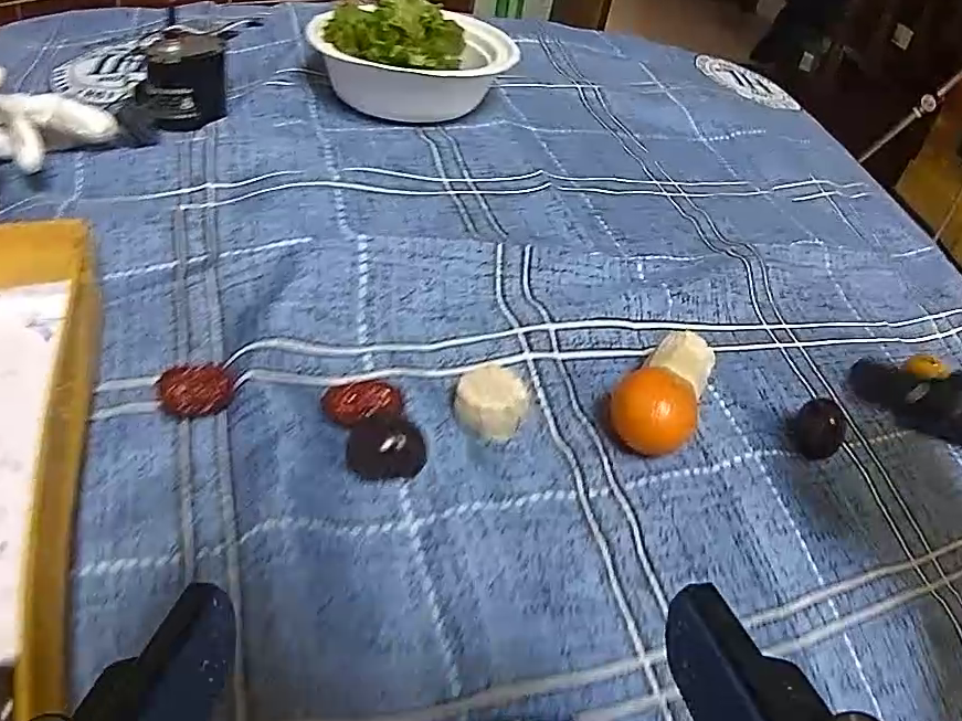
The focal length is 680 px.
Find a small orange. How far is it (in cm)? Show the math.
Location: (655, 401)
Endpoints: (653, 367), (653, 455)
Size in pixels = 455 - 367 = 88 px
Actual size ~ 3.6 cm
Distance = focal length * actual size / size in pixels = 680 * 3.6 / 88 = 27.8 cm
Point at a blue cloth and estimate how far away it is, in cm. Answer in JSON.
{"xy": [453, 640], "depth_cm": 21.3}
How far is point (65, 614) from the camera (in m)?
0.196
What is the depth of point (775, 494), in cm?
27.0
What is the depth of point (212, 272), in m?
0.300
